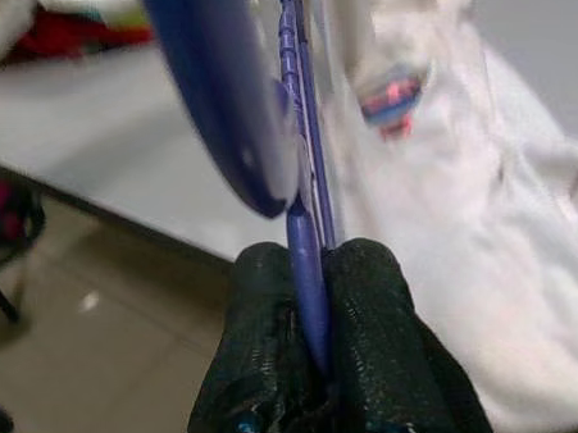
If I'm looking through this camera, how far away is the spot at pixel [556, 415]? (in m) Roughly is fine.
Around 0.18 m
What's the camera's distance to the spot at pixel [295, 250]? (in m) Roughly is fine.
Around 0.08 m
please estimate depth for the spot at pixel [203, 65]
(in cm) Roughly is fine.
Around 7 cm
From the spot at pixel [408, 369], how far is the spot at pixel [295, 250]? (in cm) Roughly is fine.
Around 3 cm
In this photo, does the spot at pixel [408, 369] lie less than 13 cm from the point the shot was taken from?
Yep
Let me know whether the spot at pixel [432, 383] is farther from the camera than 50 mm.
Yep
